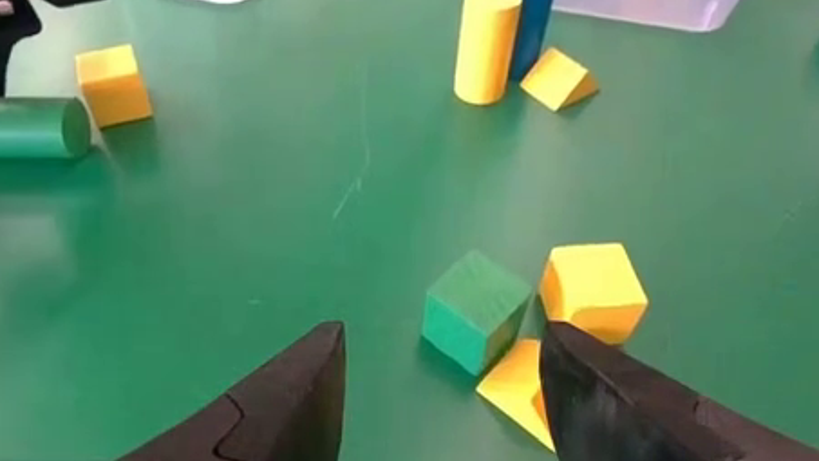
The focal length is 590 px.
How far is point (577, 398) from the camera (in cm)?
8.9
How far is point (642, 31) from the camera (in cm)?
40.4
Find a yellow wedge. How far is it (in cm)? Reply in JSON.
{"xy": [516, 393], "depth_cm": 21.8}
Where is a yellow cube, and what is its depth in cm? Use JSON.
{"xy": [593, 288], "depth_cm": 22.3}
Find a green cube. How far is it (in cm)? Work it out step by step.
Pixel: (474, 310)
Endpoints: (443, 353), (504, 268)
Size in pixels = sqrt((504 - 443)^2 + (353 - 268)^2) = 105 px
Actual size: about 4.2 cm
Distance from the camera = focal length * actual size / size in pixels = 590 * 4.2 / 105 = 23.6 cm
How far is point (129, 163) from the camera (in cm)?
31.1
